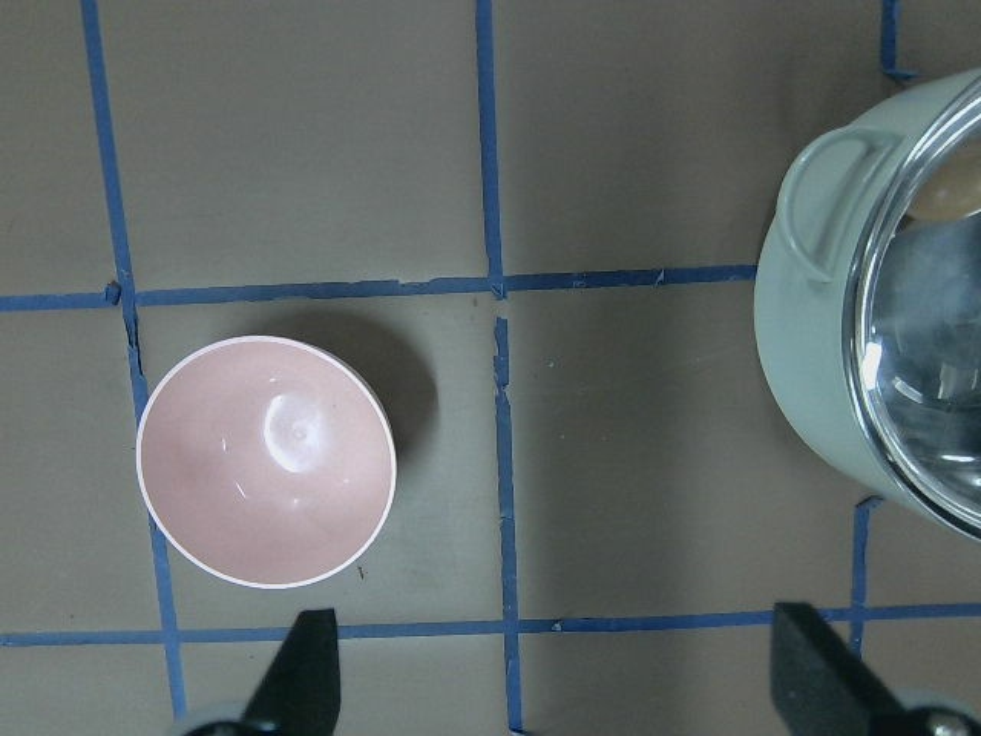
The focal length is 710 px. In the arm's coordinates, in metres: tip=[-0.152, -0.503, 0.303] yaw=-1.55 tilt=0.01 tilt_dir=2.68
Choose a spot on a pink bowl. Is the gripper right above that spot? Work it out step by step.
Pink bowl: pixel (267, 448)
Spot straight below the gripper: (520, 399)
Offset right in the picture ≈ -0.165 m
Offset up in the picture ≈ -0.027 m
Picture right, in the arm's axes = (cos(yaw), sin(yaw)) = (cos(-1.55), sin(-1.55)) = (0.021, -1.000)
Picture up, in the arm's axes = (-sin(yaw), cos(yaw)) = (1.000, 0.021)
Move = offset right × picture right + offset up × picture up = -0.165 × (0.021, -1.000) + (-0.027) × (1.000, 0.021) = (-0.030, 0.164) m
Target = tip + move = (-0.152, -0.503) + (-0.030, 0.164) = (-0.182, -0.339) m
Distance to move = √((-0.030)² + 0.164²) = 0.167 m
Lined up (within 0.02 m)? 0.167 ≥ 0.02, so no
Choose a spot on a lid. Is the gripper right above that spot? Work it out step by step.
Lid: pixel (914, 353)
Spot straight below the gripper: (520, 399)
Offset right in the picture ≈ 0.228 m
Offset up in the picture ≈ 0.030 m
Picture right, in the arm's axes = (cos(yaw), sin(yaw)) = (cos(-1.55), sin(-1.55)) = (0.021, -1.000)
Picture up, in the arm's axes = (-sin(yaw), cos(yaw)) = (1.000, 0.021)
Move = offset right × picture right + offset up × picture up = 0.228 × (0.021, -1.000) + 0.030 × (1.000, 0.021) = (0.035, -0.227) m
Target = tip + move = (-0.152, -0.503) + (0.035, -0.227) = (-0.117, -0.730) m
Distance to move = √(0.035² + (-0.227)²) = 0.230 m
Lined up (within 0.02 m)? 0.230 ≥ 0.02, so no
